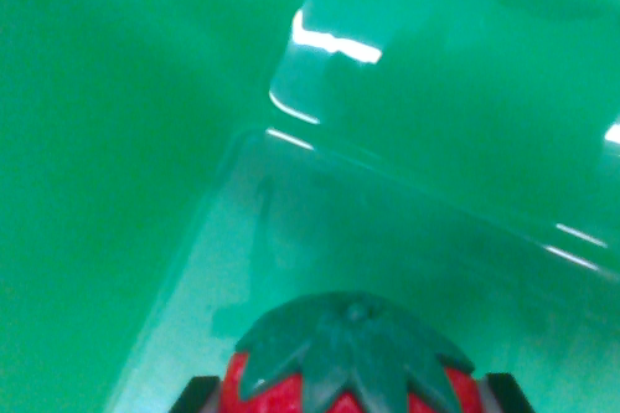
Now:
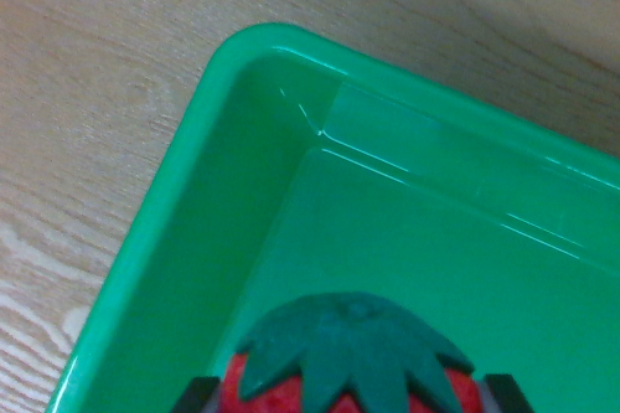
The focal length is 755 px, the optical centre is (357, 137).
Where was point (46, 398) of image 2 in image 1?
out of view
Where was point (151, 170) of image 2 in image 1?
out of view
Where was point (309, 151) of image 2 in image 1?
[236, 133]
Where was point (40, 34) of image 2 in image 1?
out of view
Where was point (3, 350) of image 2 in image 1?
out of view
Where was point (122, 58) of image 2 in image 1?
out of view
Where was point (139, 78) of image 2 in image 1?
out of view
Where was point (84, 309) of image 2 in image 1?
out of view
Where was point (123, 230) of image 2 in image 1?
out of view
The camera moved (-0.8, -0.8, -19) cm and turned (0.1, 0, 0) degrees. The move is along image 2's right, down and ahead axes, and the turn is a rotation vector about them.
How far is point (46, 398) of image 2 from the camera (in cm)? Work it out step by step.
Match in image 1: out of view, so can't triangulate
Estimated depth ≈ 40.5 cm
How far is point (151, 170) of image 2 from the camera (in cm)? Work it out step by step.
Match in image 1: out of view, so can't triangulate
Estimated depth ≈ 40.7 cm
